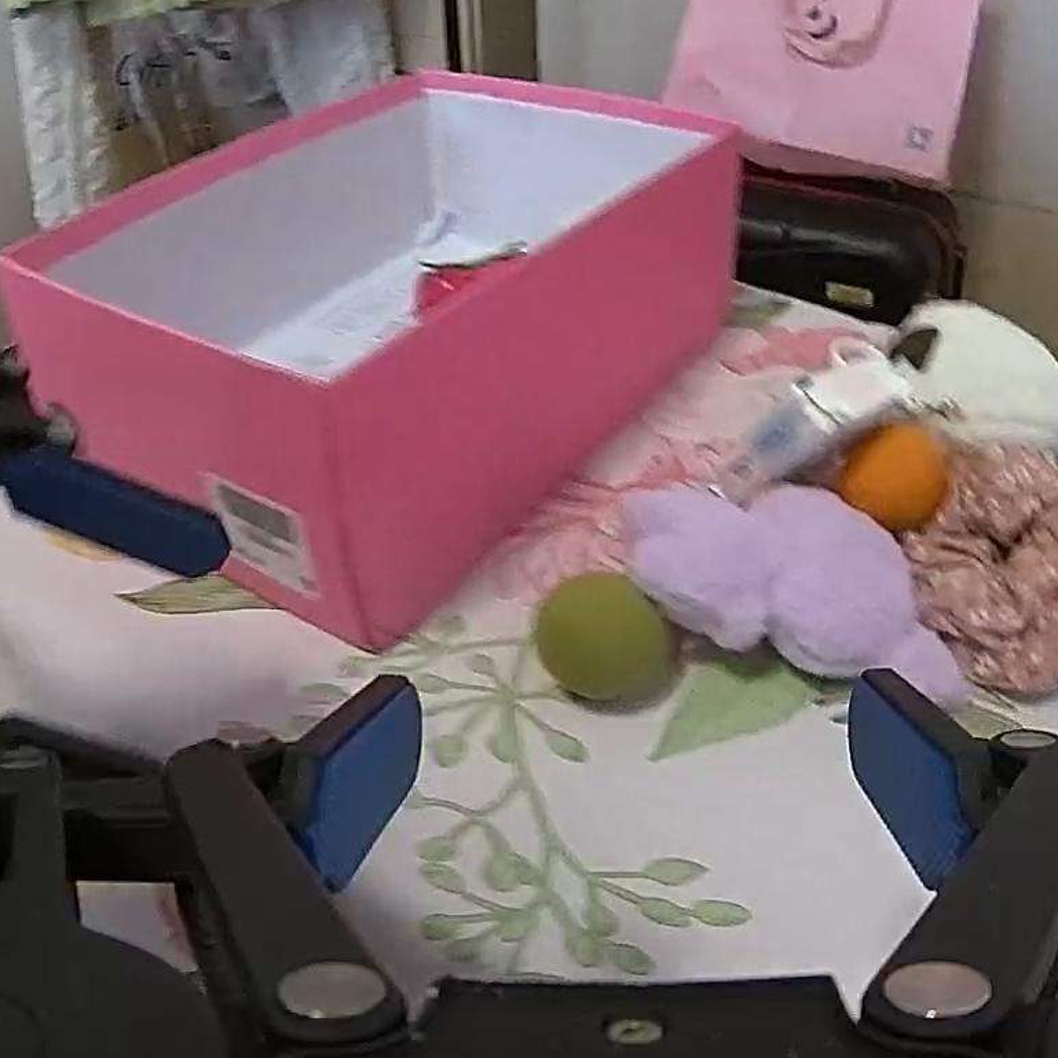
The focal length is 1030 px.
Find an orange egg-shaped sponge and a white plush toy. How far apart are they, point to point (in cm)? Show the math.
Orange egg-shaped sponge: at (893, 478), depth: about 35.9 cm
White plush toy: at (985, 379), depth: about 37.5 cm
Gap in the image plane: about 5.6 cm
Depth gap = 37.5 - 35.9 = 1.6 cm
Straight-line distance = sqrt(gap in the image plane^2 + depth gap^2) = sqrt(5.6^2 + 1.6^2) = 5.8 cm
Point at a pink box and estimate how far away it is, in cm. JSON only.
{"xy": [458, 428], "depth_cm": 34.1}
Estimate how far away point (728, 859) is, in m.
0.276
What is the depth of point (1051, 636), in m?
0.311
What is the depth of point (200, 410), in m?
0.311
